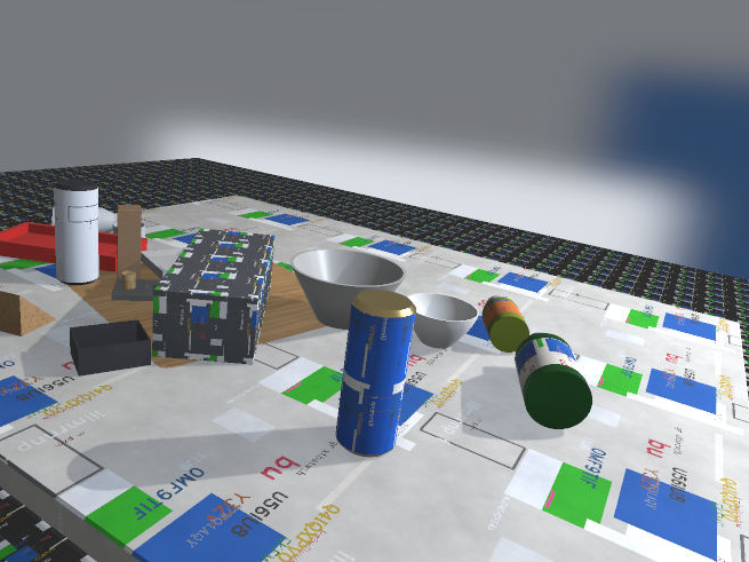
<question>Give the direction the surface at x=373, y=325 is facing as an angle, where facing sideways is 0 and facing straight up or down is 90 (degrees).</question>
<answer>Around 0°</answer>
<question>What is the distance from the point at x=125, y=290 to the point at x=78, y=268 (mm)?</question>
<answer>Around 72 mm</answer>
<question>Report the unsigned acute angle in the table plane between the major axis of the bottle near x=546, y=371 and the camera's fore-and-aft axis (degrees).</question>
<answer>Around 5°</answer>
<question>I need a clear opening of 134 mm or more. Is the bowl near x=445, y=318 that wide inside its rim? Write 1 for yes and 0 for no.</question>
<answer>0</answer>
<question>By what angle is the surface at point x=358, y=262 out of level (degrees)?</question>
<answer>Around 62°</answer>
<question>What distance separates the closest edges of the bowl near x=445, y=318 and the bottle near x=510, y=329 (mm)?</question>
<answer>Around 22 mm</answer>
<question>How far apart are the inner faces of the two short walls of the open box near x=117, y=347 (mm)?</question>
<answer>Around 65 mm</answer>
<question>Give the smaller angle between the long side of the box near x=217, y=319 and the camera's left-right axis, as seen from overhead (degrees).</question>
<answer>Around 85°</answer>
